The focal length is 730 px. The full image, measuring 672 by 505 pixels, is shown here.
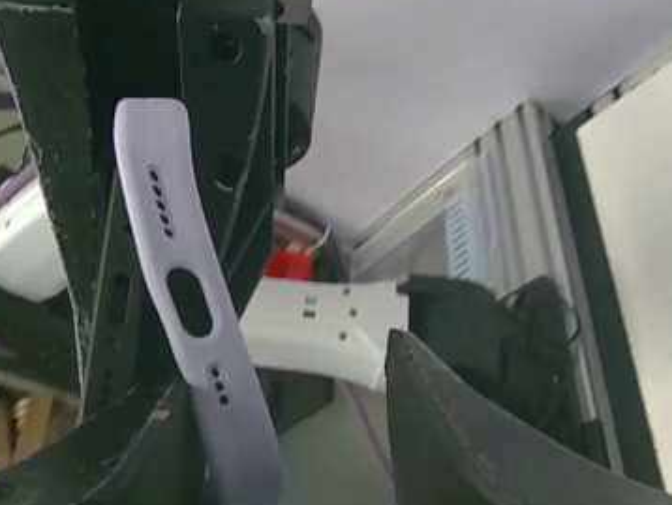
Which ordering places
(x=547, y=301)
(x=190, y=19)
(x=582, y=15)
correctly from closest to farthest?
(x=190, y=19)
(x=547, y=301)
(x=582, y=15)

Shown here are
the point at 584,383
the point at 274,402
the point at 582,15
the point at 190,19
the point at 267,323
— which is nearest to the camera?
the point at 190,19

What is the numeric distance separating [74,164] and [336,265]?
26.67 inches

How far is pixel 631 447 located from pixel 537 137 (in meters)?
0.302

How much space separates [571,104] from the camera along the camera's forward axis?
71.4cm

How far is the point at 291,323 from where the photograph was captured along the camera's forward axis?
480 mm

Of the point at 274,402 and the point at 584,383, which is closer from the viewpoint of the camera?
the point at 584,383

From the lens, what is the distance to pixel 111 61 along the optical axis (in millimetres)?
179

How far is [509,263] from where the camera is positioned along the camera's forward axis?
25.15 inches

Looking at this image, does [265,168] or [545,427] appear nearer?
[265,168]

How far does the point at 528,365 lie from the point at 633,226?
13.1cm

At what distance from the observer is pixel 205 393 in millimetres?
114

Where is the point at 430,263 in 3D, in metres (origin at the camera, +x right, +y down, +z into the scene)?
(0.095, 0.012, 0.740)

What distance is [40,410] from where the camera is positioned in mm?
2610

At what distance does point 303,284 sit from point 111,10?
0.337m

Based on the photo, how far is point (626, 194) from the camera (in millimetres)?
568

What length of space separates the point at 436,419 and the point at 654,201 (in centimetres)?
50.2

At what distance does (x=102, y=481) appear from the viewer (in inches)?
2.89

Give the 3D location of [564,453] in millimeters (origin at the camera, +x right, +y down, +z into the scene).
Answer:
(27, 23, 86)

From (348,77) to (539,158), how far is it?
19.5cm

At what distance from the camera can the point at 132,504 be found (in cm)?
7.2

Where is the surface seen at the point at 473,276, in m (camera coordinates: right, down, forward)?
(0.125, 0.022, 0.673)

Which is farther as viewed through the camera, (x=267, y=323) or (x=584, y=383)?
(x=584, y=383)
